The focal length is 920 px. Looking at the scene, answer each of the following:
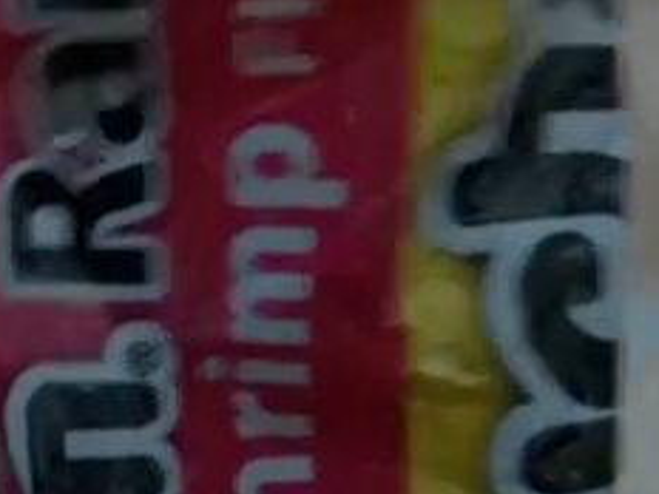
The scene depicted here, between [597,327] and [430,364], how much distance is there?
0.44 inches

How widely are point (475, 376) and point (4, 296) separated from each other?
0.031 metres

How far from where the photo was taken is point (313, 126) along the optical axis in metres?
0.061

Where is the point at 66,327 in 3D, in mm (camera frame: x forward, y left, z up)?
(58, 17, -5)

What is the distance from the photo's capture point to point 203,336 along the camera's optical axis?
59mm

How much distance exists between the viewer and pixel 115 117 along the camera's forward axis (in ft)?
0.197

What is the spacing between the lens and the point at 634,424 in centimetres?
19.4

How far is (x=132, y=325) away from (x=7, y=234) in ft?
0.034

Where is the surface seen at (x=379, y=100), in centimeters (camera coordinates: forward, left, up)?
(6.2, -0.3, 1.0)

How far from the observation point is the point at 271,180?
0.199ft

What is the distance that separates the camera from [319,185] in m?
0.061

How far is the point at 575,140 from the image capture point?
6.4 centimetres

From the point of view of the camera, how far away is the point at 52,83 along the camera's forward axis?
6.0 centimetres

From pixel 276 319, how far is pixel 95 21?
0.023 m

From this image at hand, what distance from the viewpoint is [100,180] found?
60 millimetres

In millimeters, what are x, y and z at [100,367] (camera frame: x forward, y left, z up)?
(58, 15, -8)

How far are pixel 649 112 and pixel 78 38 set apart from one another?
154 millimetres
